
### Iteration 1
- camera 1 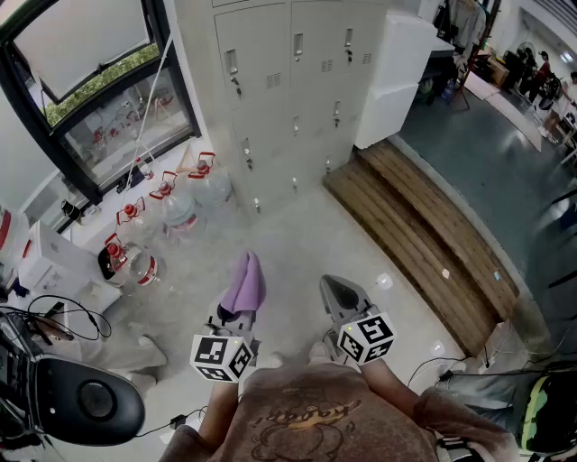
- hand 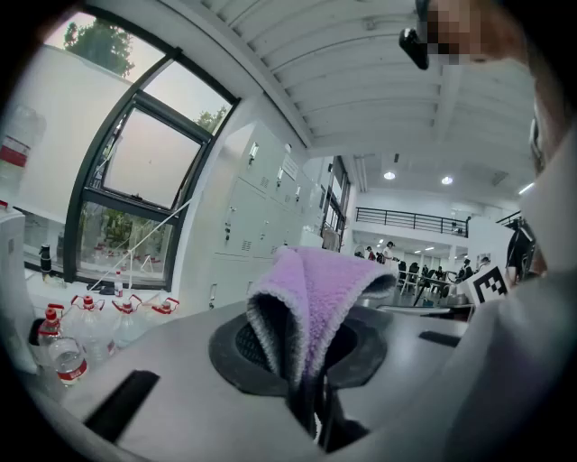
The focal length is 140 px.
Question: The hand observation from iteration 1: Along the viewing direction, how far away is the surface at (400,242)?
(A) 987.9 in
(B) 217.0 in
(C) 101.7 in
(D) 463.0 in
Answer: (B)


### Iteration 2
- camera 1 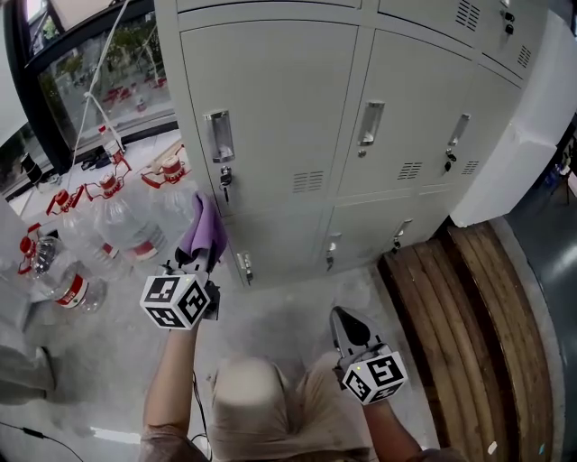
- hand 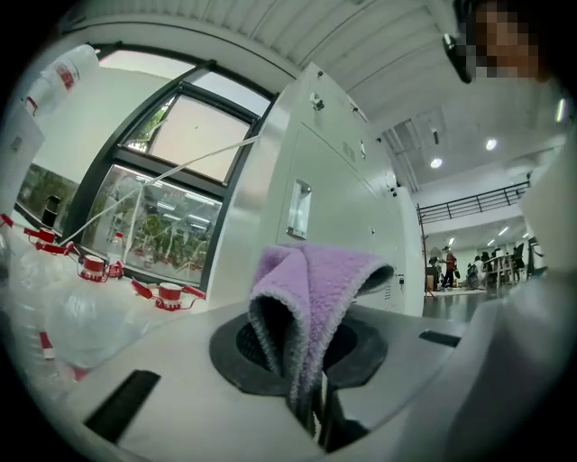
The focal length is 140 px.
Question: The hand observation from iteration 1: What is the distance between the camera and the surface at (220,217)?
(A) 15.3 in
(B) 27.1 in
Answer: (B)

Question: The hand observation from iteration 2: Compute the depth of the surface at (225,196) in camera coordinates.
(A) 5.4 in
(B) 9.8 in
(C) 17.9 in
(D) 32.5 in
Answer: (D)

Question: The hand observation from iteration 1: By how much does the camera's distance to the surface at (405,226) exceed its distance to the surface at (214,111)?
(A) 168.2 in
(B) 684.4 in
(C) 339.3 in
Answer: (A)

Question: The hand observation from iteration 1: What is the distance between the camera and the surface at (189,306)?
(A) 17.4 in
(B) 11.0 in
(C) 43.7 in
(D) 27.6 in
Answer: (D)

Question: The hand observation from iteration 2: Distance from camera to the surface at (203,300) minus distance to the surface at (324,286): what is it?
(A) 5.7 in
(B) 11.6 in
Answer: (B)

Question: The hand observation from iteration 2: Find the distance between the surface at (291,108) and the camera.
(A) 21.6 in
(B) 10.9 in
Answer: (B)

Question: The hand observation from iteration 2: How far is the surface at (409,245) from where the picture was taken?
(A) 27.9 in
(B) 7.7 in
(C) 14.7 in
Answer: (A)

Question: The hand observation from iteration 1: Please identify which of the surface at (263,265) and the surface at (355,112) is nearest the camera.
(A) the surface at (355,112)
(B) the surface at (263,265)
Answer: (B)

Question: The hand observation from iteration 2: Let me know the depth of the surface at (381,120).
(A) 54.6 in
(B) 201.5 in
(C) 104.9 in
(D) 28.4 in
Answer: (A)

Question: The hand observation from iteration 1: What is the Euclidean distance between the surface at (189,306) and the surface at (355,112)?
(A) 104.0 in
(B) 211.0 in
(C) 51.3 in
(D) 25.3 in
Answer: (A)

